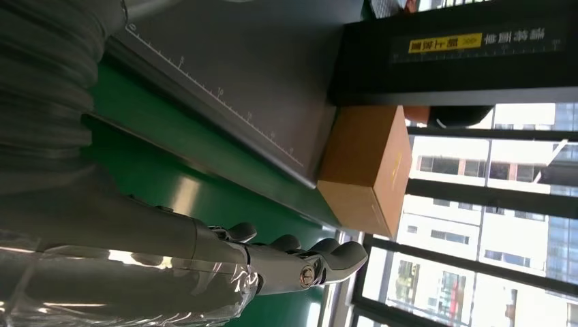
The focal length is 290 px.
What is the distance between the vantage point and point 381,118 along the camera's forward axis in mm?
516

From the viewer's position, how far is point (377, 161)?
49.7cm

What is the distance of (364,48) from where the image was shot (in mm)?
487

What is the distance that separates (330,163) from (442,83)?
0.216 m

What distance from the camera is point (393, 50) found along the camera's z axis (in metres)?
0.459

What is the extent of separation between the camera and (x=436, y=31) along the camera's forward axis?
16.97 inches

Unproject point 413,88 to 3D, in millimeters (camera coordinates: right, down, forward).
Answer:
(183, -116, 428)

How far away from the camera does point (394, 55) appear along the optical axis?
45.6 centimetres

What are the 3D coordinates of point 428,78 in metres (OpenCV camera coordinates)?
(0.201, -0.127, 0.419)

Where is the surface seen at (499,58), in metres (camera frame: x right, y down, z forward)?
(0.275, -0.142, 0.379)

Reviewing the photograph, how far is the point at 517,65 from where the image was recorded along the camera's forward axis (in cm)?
36.6

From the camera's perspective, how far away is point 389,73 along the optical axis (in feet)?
1.484

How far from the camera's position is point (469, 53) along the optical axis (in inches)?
15.72
